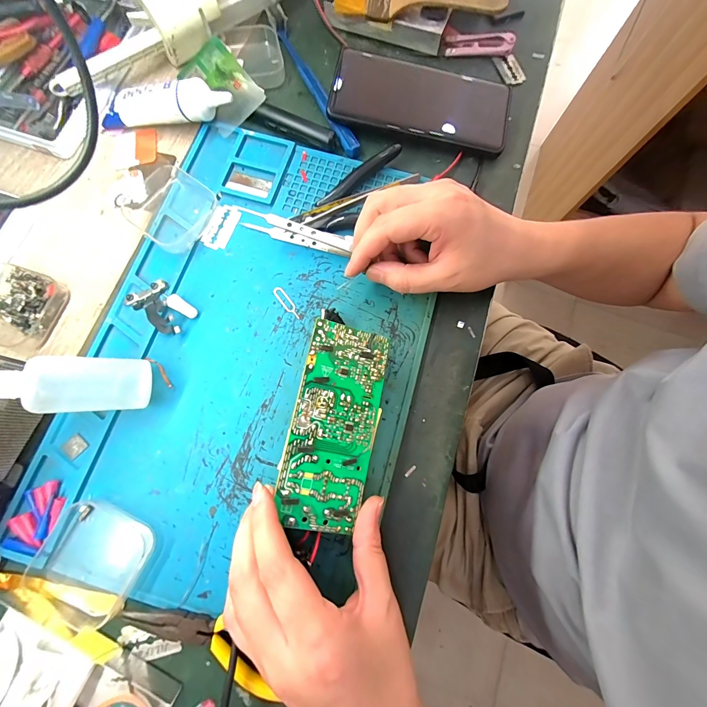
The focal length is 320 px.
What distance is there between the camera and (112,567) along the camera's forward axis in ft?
0.707

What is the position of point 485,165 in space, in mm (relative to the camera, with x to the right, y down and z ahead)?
(123, -175, 298)

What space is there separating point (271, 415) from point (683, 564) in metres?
0.281

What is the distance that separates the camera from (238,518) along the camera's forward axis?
0.225 metres

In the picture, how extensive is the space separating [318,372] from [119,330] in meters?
0.168

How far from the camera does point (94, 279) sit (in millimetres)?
271

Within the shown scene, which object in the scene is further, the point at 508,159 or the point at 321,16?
the point at 321,16

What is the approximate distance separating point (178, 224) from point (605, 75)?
1169 mm

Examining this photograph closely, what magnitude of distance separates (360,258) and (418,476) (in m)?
0.165

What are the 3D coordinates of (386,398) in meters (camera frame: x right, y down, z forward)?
(0.026, 0.035, 0.248)

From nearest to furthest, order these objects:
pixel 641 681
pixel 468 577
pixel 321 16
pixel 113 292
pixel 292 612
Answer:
1. pixel 292 612
2. pixel 641 681
3. pixel 113 292
4. pixel 321 16
5. pixel 468 577

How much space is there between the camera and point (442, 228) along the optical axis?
0.679 ft

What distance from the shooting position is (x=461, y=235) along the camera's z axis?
0.687 ft

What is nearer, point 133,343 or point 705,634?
point 705,634

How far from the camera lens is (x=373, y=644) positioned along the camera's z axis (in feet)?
0.553

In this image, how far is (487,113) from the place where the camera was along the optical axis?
11.72 inches

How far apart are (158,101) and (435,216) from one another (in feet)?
0.906

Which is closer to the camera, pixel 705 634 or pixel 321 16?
pixel 705 634

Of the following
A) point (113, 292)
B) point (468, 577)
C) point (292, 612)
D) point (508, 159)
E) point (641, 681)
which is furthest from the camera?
point (468, 577)

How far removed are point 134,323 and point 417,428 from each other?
23.7cm

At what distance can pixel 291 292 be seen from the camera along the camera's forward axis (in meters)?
0.267

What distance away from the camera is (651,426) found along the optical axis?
0.241m

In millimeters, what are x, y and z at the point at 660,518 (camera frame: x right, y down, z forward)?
(208, 112, 216)
